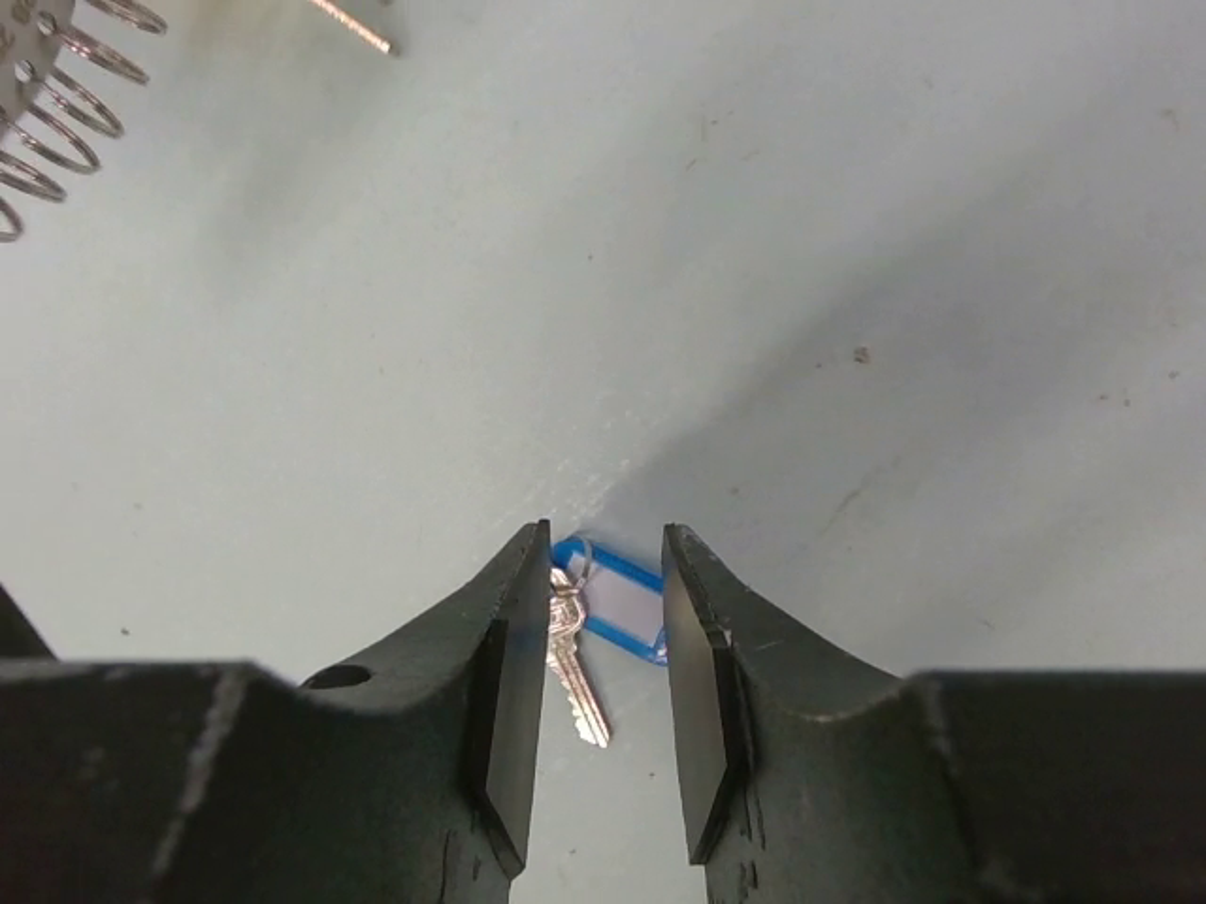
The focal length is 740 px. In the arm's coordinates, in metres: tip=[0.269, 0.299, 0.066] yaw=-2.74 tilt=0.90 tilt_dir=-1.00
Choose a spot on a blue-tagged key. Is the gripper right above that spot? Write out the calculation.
Blue-tagged key: pixel (571, 658)
Spot straight below the gripper: (650, 515)
Error right in the image ≈ -0.024 m
Error up in the image ≈ -0.040 m
Image right, in the arm's axes = (cos(yaw), sin(yaw)) = (cos(-2.74), sin(-2.74)) = (-0.920, -0.391)
Image up, in the arm's axes = (-sin(yaw), cos(yaw)) = (0.391, -0.920)
Move = error right · image right + error up · image up = -0.024 · (-0.920, -0.391) + (-0.040) · (0.391, -0.920) = (0.006, 0.046) m
Target = tip + move = (0.269, 0.299) + (0.006, 0.046) = (0.275, 0.345) m
Length of the move = √(0.006² + 0.046²) = 0.046 m
Lined up (within 0.02 m)? 0.046 ≥ 0.02, so no
